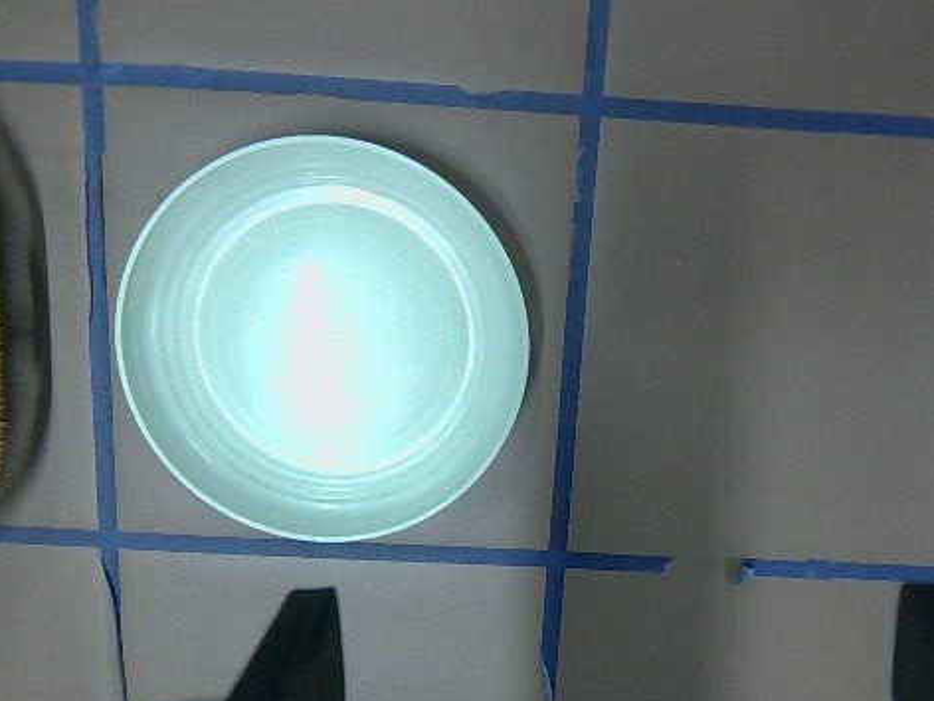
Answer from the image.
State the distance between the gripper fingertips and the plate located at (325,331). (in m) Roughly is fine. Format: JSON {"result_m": 0.33}
